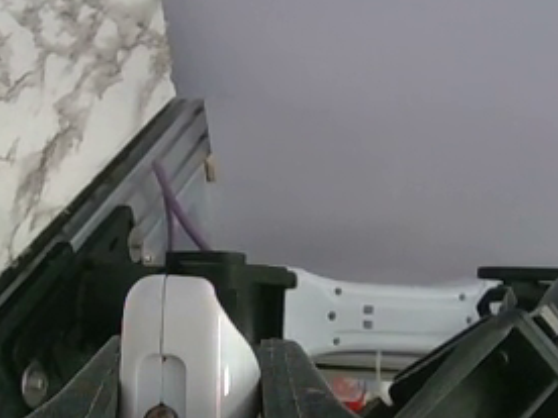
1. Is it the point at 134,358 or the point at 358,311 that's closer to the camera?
The point at 134,358 is closer.
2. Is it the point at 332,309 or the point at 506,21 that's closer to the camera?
The point at 332,309 is closer.
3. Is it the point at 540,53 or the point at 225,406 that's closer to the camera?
The point at 225,406 is closer.
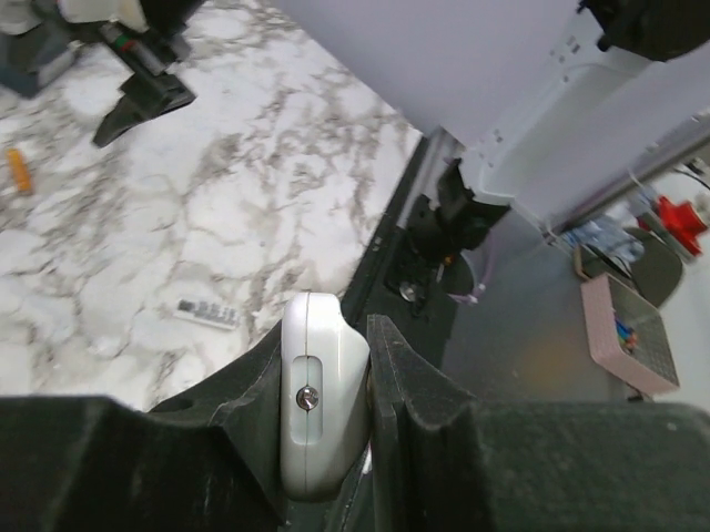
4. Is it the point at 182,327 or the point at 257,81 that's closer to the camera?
The point at 182,327 is closer.
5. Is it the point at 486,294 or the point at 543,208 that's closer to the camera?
The point at 486,294 is closer.
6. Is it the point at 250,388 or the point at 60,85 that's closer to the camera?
The point at 250,388 is closer.
